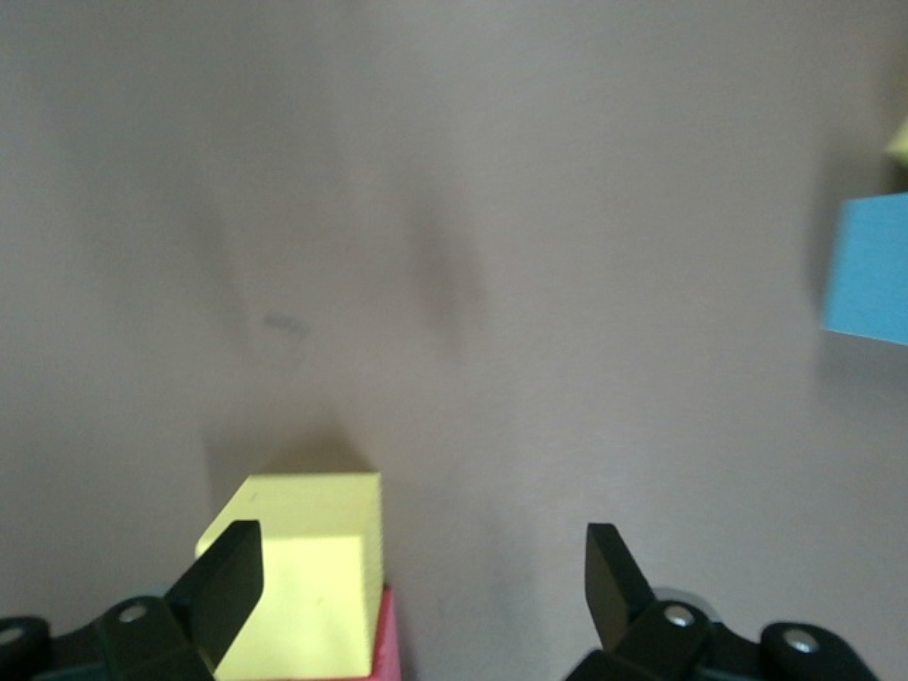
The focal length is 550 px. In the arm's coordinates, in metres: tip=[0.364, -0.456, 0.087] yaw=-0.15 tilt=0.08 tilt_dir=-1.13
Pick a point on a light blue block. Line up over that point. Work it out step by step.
Light blue block: pixel (868, 275)
Spot straight below the gripper: (427, 446)
Error right in the image ≈ 0.193 m
Error up in the image ≈ 0.076 m
Image right, in the arm's axes = (cos(yaw), sin(yaw)) = (cos(-0.15), sin(-0.15)) = (0.989, -0.149)
Image up, in the arm's axes = (-sin(yaw), cos(yaw)) = (0.149, 0.989)
Move = error right × image right + error up × image up = 0.193 × (0.989, -0.149) + 0.076 × (0.149, 0.989) = (0.202, 0.046) m
Goal = tip + move = (0.364, -0.456) + (0.202, 0.046) = (0.566, -0.410) m
Distance to move = √(0.202² + 0.046²) = 0.207 m
Lined up before moving (within 0.02 m)? 0.207 ≥ 0.02, so no
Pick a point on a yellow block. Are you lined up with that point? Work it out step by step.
Yellow block: pixel (309, 627)
Spot straight below the gripper: (427, 446)
Error right in the image ≈ -0.048 m
Error up in the image ≈ -0.054 m
Image right, in the arm's axes = (cos(yaw), sin(yaw)) = (cos(-0.15), sin(-0.15)) = (0.989, -0.149)
Image up, in the arm's axes = (-sin(yaw), cos(yaw)) = (0.149, 0.989)
Move = error right × image right + error up × image up = -0.048 × (0.989, -0.149) + (-0.054) × (0.149, 0.989) = (-0.056, -0.046) m
Goal = tip + move = (0.364, -0.456) + (-0.056, -0.046) = (0.308, -0.502) m
Distance to move = √((-0.056)² + (-0.046)²) = 0.072 m
Lined up (within 0.02 m)? 0.072 ≥ 0.02, so no
